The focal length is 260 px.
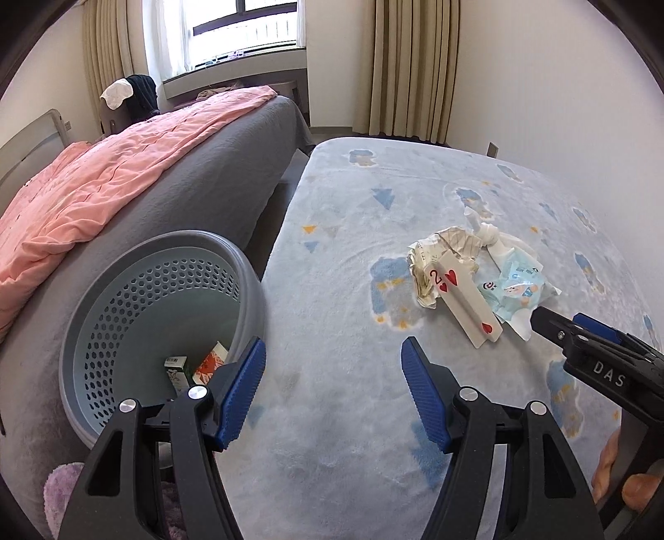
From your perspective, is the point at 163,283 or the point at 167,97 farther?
the point at 167,97

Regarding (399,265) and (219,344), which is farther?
(219,344)

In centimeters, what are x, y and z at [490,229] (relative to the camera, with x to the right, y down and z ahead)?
(18.5, -6.4, 25.5)

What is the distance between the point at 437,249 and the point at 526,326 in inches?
4.25

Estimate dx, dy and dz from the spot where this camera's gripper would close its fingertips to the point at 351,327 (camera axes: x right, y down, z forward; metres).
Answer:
(0.015, 0.001, 0.075)

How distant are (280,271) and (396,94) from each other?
181.0 centimetres

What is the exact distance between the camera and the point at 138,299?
0.934 ft

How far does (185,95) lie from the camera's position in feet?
5.271

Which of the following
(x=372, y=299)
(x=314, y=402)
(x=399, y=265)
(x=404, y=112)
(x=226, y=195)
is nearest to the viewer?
(x=314, y=402)

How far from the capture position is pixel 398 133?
1631 millimetres

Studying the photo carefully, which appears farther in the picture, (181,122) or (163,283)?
(181,122)

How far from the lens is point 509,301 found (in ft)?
0.610

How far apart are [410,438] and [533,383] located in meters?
0.126

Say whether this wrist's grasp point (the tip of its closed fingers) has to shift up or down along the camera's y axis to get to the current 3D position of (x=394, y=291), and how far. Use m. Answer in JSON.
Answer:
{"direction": "up", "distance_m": 0.028}

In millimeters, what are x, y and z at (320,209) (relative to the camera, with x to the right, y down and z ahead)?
(-17, -94, 313)

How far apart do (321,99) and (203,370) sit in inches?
77.61

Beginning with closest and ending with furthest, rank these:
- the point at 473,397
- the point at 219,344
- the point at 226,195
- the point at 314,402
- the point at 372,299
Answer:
the point at 473,397
the point at 314,402
the point at 372,299
the point at 219,344
the point at 226,195

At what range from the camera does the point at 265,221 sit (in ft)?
3.489

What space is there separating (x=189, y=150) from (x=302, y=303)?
0.483 m

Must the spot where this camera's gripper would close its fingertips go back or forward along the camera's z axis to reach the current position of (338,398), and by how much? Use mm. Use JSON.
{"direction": "forward", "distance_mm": 37}

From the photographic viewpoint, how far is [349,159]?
1.375 ft

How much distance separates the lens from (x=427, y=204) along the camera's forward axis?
324 millimetres

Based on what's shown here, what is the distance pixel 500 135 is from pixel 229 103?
1.203 metres

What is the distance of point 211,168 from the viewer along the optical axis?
459 mm

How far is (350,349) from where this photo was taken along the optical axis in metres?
0.193

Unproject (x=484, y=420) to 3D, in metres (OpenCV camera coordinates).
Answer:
(0.045, 0.041, 0.059)

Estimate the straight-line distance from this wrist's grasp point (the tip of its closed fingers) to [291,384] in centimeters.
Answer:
6.5
